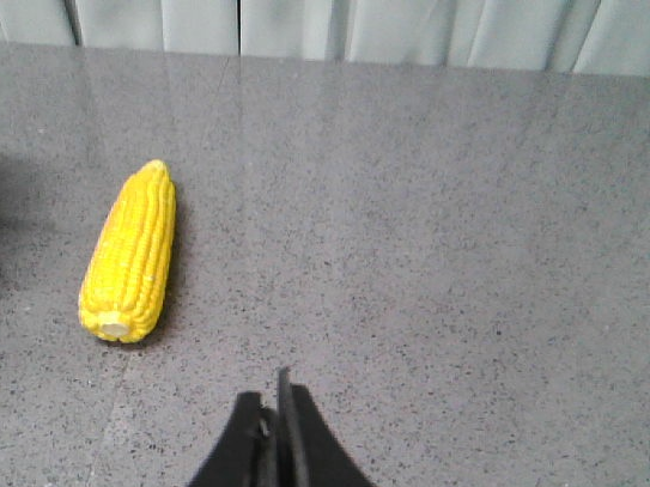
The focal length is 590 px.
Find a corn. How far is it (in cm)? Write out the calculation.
Location: (125, 281)
Edges: (99, 241), (169, 259)
Apparent size = √((169 - 99)² + (259 - 241)²) = 72 px
True size ≈ 4.7 cm
Distance from the camera = focal length · true size / apparent size = 590 · 4.7 / 72 = 38.5 cm
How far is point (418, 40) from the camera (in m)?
0.680
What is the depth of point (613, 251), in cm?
45.5
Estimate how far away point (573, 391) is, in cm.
36.0
